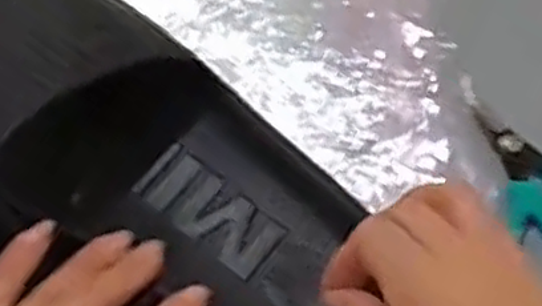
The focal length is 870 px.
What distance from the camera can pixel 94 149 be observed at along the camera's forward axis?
0.37 m

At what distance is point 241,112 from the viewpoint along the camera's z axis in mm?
405

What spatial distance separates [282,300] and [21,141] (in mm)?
123

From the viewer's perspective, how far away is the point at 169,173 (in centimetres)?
39.6

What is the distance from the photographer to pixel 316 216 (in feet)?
1.27

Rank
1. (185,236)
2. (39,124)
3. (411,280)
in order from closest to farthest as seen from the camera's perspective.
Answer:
1. (411,280)
2. (39,124)
3. (185,236)

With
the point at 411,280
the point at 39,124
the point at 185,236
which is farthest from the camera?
the point at 185,236

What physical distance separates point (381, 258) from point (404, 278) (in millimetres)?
12

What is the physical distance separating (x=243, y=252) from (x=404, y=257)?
3.46 inches

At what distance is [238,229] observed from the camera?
15.23 inches

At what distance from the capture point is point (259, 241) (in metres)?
0.38

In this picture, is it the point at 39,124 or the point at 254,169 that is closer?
the point at 39,124

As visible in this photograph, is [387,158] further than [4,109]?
Yes

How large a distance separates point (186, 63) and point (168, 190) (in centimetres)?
5.7

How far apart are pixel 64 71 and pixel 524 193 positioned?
214mm

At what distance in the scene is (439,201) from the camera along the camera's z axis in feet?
1.10

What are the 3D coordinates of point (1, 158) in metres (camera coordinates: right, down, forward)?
(-0.102, 0.002, 0.344)

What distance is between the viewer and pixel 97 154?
0.37m

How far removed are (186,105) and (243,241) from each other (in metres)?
0.07

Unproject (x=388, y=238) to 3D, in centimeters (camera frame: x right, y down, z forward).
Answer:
(4.4, 3.2, 32.6)

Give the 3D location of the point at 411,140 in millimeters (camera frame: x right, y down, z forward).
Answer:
(65, -6, 398)

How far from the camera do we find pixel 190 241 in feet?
1.26

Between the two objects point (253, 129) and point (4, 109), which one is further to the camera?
point (253, 129)
